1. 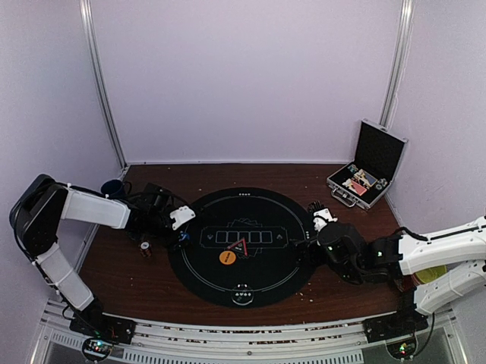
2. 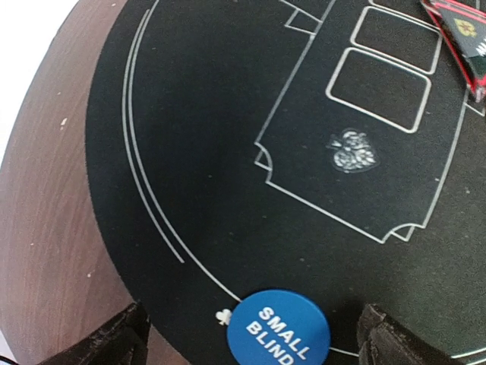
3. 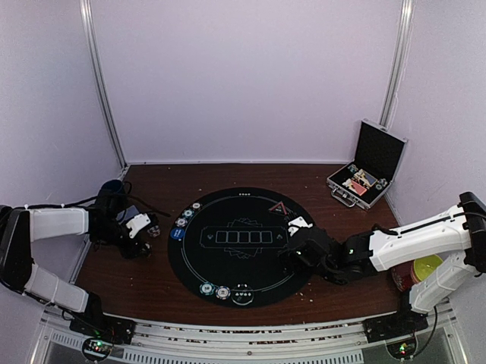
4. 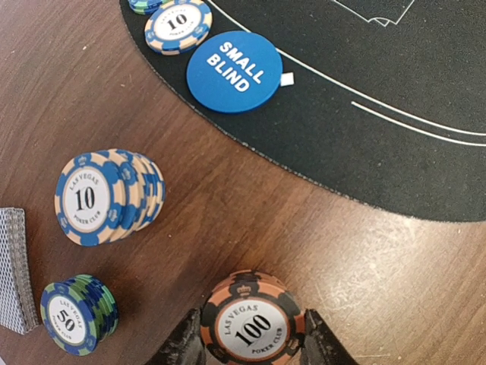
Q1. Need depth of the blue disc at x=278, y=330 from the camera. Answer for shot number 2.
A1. 4.1 inches

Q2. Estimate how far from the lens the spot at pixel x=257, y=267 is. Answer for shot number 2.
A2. 4.5 inches

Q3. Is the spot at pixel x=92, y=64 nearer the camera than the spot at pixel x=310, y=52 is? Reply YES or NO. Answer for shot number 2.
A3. NO

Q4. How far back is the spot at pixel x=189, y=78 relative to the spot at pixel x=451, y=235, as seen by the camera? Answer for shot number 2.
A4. 2.1 inches

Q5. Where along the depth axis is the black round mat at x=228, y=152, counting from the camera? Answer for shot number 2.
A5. 5.0 inches

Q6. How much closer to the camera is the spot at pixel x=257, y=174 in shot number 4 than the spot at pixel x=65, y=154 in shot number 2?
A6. 2.4 inches

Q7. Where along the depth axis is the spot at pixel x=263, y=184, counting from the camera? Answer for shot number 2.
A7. 4.7 inches

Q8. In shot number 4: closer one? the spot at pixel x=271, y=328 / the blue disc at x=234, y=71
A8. the spot at pixel x=271, y=328

